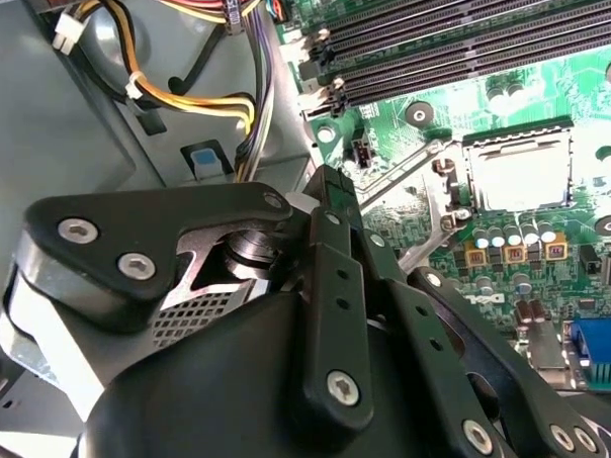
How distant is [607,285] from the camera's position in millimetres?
207

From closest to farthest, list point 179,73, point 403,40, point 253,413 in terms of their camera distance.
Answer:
1. point 253,413
2. point 403,40
3. point 179,73

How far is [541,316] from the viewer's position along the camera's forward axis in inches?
8.55

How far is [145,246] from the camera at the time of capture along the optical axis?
0.077m

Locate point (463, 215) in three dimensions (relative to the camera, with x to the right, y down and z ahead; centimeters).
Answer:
(7.9, -0.7, 19.9)

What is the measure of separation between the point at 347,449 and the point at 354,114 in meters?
0.147

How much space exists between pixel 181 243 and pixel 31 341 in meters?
0.034

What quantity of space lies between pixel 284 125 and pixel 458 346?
136mm

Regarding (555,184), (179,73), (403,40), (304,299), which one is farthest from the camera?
(179,73)

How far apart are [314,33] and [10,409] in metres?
0.170

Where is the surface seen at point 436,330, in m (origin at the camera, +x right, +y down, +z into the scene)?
(0.030, 0.023, 0.091)

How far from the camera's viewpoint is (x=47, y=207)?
72 mm

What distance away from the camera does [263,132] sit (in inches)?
7.47

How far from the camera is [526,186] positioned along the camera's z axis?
0.577 ft

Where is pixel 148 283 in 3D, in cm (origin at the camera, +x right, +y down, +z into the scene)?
(-2.8, 1.0, 7.1)

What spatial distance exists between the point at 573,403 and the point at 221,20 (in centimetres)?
22.5

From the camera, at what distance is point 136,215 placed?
8.3 centimetres

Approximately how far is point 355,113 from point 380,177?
35 mm

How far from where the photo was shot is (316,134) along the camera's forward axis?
7.53 inches

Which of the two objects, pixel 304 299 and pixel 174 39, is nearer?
pixel 304 299

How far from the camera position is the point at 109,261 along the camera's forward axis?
70 millimetres

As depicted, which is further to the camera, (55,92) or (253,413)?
(55,92)
